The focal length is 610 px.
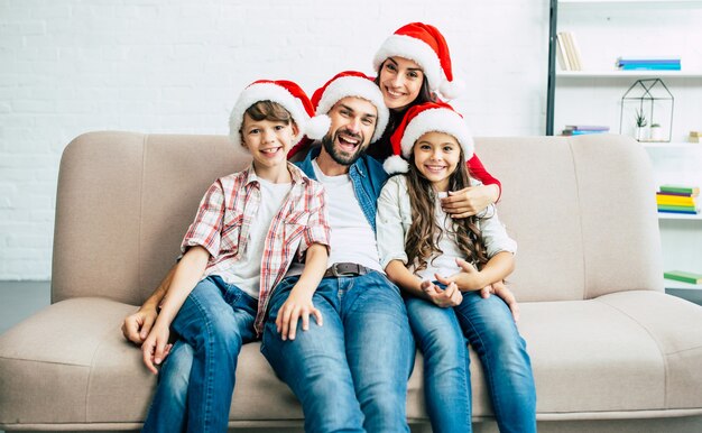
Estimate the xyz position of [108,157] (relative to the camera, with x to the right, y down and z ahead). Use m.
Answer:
(-0.75, -0.18, 1.86)

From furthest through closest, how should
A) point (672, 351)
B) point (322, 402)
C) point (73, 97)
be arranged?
point (73, 97)
point (672, 351)
point (322, 402)

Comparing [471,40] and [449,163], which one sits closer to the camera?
[449,163]

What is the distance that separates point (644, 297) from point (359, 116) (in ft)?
3.24

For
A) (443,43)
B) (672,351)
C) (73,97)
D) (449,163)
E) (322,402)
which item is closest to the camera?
(322,402)

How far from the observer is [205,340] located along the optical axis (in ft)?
4.23

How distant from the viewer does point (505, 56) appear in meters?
3.85

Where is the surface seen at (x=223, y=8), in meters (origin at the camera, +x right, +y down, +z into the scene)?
(-0.79, -1.29, 3.76)

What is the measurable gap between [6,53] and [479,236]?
11.1 ft

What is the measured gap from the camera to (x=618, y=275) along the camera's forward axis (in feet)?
6.12

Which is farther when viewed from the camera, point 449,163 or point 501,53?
point 501,53

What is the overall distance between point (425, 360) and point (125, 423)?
2.21 ft

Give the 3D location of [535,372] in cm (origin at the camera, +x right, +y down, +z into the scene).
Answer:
(42, 36, 138)

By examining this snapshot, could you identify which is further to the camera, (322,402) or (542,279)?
(542,279)

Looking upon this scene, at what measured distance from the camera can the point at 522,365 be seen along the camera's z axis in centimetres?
133

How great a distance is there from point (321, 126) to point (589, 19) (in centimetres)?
279

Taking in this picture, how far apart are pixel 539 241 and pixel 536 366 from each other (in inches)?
23.7

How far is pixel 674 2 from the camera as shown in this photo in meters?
3.59

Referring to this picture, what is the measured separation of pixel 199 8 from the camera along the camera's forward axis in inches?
148

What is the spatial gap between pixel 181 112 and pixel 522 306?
275cm

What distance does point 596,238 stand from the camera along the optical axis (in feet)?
6.23

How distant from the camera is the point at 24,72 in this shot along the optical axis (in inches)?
148

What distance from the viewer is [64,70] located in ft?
12.4
